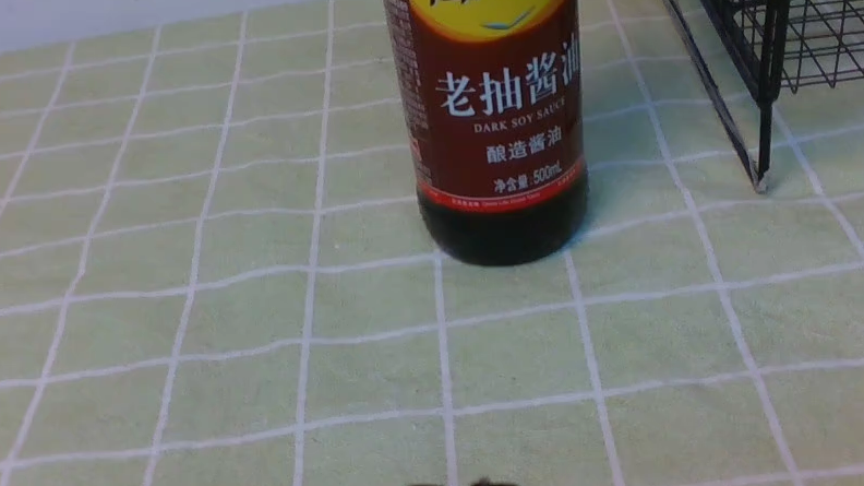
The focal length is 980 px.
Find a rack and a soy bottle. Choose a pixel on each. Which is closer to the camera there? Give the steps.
Rack: at (763, 71), depth: about 34.6 cm
Soy bottle: at (502, 104), depth: about 31.0 cm
Compare the depths: 31.0 < 34.6
Closer to the camera: soy bottle
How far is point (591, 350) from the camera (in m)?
0.32
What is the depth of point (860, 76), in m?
0.42
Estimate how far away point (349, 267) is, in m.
0.37
